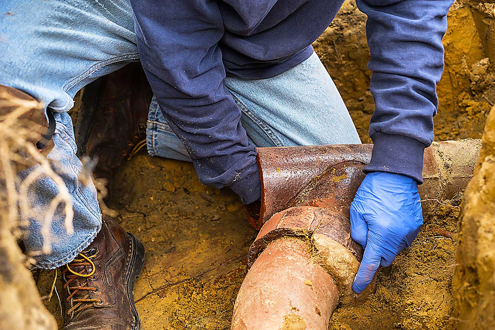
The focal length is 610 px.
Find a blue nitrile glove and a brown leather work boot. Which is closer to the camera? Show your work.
Blue nitrile glove: pixel (383, 221), depth ≈ 89.3 cm
Brown leather work boot: pixel (112, 117), depth ≈ 127.6 cm
Comparison: 89.3 < 127.6
Closer to the camera: blue nitrile glove
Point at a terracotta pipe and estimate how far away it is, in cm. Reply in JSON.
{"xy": [347, 175], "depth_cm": 98.2}
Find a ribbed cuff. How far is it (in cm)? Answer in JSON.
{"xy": [396, 155], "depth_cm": 90.9}
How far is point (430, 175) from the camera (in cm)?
99.5
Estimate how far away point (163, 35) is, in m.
0.92
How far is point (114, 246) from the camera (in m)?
1.06
